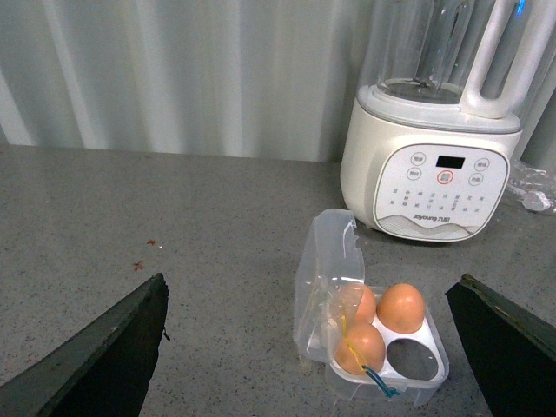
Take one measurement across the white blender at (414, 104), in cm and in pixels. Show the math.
Actual span ≈ 20.2 cm
Edge pixels: (357, 93), (520, 127)
Apparent span = √((520 - 357)² + (127 - 93)²) = 167 px
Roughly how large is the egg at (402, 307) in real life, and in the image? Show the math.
Actual span ≈ 4.6 cm
Edge pixels: (392, 330), (413, 286)
Apparent span = √((413 - 392)² + (330 - 286)²) = 49 px
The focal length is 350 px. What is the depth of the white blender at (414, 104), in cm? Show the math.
Distance from the camera = focal length · actual span / apparent span = 350 · 20.2 / 167 = 42.3 cm
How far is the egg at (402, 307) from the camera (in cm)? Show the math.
Distance from the camera = focal length · actual span / apparent span = 350 · 4.6 / 49 = 32.9 cm
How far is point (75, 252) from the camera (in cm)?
43.4
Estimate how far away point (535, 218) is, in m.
0.572
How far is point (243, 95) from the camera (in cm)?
63.4
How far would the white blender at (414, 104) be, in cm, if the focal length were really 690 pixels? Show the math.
Distance from the camera = focal length · actual span / apparent span = 690 · 20.2 / 167 = 83.5 cm
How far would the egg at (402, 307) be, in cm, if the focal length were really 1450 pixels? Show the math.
Distance from the camera = focal length · actual span / apparent span = 1450 · 4.6 / 49 = 136.1 cm
